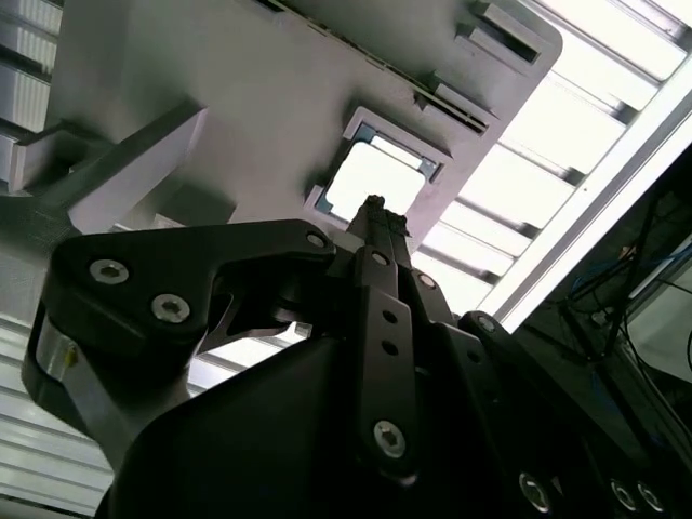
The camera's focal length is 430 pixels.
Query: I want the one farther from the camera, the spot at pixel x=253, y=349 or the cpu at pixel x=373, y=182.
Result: the spot at pixel x=253, y=349
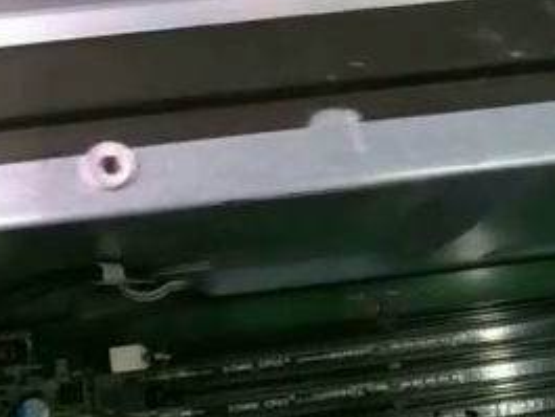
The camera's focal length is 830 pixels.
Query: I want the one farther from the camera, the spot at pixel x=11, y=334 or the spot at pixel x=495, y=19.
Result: the spot at pixel x=11, y=334
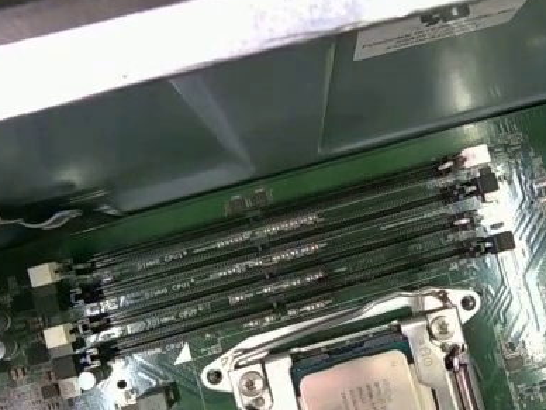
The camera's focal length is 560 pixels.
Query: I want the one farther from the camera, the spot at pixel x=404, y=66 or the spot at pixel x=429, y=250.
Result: the spot at pixel x=429, y=250
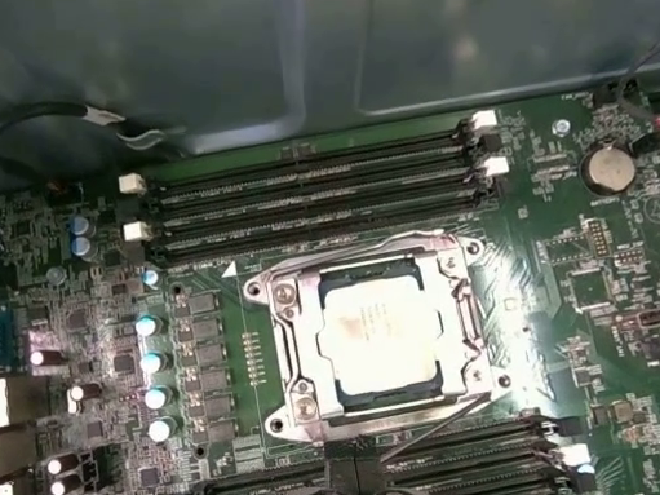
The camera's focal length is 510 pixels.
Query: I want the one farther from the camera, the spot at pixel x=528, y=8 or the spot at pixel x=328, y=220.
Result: the spot at pixel x=328, y=220
